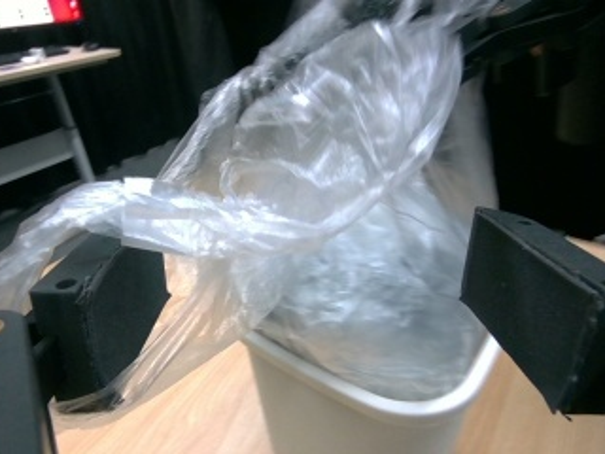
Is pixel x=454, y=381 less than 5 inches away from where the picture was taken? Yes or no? No.
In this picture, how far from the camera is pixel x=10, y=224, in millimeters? I'd say 1944 millimeters.
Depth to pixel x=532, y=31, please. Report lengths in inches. It's 6.1 inches away.
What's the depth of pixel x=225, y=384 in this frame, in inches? Close to 13.8 inches.
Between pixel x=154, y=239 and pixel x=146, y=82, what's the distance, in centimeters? Close to 270.5 centimeters.
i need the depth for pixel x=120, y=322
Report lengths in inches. It's about 3.0 inches away.
